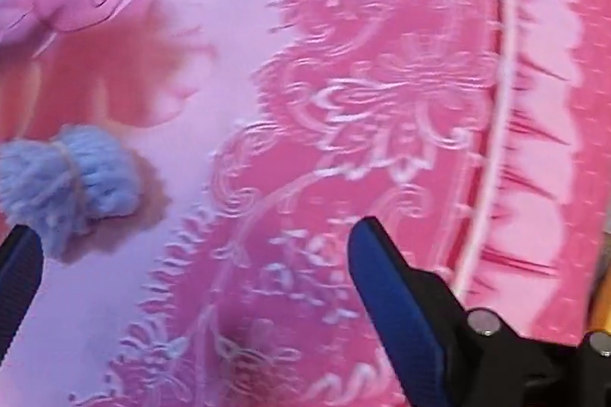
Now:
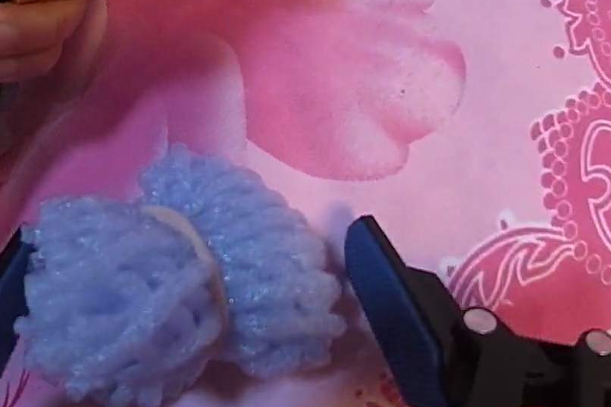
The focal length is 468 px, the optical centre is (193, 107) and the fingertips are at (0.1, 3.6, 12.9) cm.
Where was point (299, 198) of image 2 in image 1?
[129, 139]
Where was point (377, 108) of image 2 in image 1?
[169, 86]
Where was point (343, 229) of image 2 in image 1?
[154, 148]
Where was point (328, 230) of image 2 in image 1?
[147, 151]
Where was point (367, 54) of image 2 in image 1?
[165, 61]
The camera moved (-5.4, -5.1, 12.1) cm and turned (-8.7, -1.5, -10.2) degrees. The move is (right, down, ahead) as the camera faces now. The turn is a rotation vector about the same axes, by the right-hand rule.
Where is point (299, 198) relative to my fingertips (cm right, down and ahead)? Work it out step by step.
In image 1: (129, 139)
Lens distortion: small
Corrected for the turn = (129, 139) rotated by (8.7, 1.5, 10.2) degrees = (143, 57)
Shift in x = 143 - 299 = -156 px
Pixels from centre = 143 - 193 = -50 px
Depth = (focal length · move right - pixels from centre · move ahead) / shift = (468 · (-5.4) - (-50) · 12.1) / (-156) = (-2527.2 - (-605)) / (-156) = -1922.2 / (-156) = 12.3 cm
Right of the camera ≈ 2.9 cm
Down from the camera ≈ 2.5 cm
Offset = (right, down, depth) - fingertips = (2.9, 2.5, 12.3) - (0.1, 3.6, 12.9) = (2.8, -1.1, -0.6) cm
Between the fingers? maybe
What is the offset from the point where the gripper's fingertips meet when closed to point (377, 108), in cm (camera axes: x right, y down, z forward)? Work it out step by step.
In image 1: (169, 86)
Lens distortion: small
Corrected for the turn = (169, 86) rotated by (8.7, 1.5, 10.2) degrees = (191, 11)
Shift in x = 191 - 377 = -186 px
Pixels from centre = 191 - 193 = -2 px
Depth = (focal length · move right - pixels from centre · move ahead) / shift = (468 · (-5.4) - (-2) · 12.1) / (-186) = (-2527.2 - (-24.2)) / (-186) = -2503 / (-186) = 13.5 cm
Right of the camera ≈ 5.6 cm
Down from the camera ≈ 0.0 cm
Offset = (right, down, depth) - fingertips = (5.6, 0.0, 13.5) - (0.1, 3.6, 12.9) = (5.5, -3.6, 0.6) cm
Between the fingers? no
